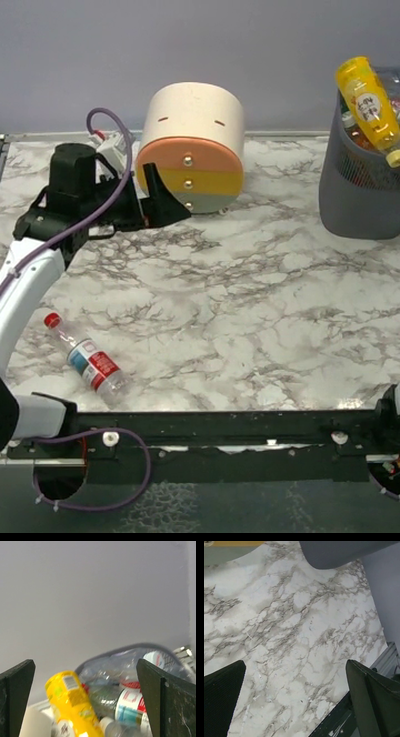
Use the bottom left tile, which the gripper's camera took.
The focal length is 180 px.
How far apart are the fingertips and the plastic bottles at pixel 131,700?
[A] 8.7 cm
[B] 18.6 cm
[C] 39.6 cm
B
